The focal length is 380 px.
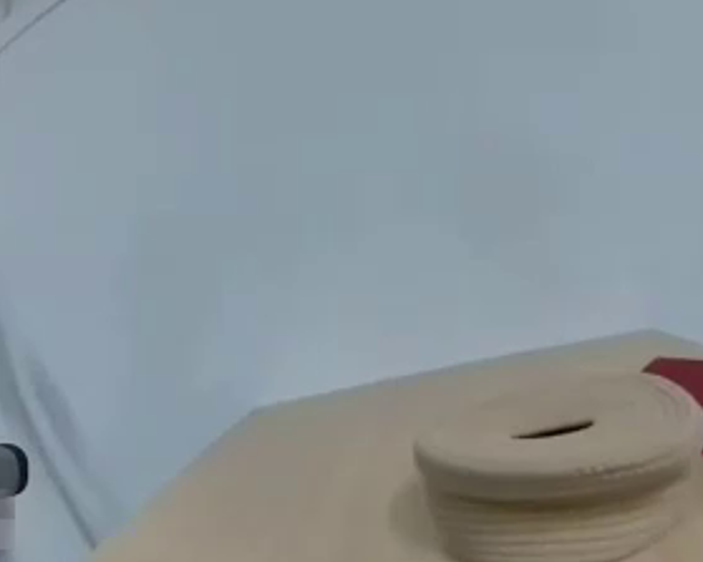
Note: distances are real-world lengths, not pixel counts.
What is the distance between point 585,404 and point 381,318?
2.075 ft

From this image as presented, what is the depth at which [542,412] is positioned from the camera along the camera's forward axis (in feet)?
0.868

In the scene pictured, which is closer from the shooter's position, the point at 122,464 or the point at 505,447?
the point at 505,447

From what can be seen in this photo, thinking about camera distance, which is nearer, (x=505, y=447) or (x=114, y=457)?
(x=505, y=447)

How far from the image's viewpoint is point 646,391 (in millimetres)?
233

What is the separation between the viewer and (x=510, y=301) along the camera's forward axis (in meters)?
0.821

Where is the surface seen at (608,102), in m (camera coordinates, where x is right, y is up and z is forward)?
(0.559, 0.459, 0.788)

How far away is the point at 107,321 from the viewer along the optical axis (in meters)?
1.013

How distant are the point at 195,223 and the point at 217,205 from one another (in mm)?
72

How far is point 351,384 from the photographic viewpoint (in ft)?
2.909

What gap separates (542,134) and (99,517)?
172.8 centimetres

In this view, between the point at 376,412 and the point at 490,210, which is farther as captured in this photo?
the point at 490,210

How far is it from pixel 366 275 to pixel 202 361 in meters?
0.469

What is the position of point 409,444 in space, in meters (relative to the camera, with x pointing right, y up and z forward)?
(0.073, -0.211, 0.460)

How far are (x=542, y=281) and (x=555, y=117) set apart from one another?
0.378 m

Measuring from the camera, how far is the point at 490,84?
33.01 inches

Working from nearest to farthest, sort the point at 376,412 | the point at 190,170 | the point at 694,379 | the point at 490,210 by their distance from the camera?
1. the point at 694,379
2. the point at 376,412
3. the point at 490,210
4. the point at 190,170

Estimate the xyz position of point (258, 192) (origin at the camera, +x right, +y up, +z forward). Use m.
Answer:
(-0.214, 0.207, 0.928)

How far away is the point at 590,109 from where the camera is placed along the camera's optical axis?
2.611ft

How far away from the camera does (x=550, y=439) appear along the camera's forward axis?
216mm

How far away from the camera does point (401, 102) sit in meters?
0.871

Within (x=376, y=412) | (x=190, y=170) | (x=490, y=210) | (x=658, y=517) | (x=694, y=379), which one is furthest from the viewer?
(x=190, y=170)

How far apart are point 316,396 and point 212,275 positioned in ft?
1.266
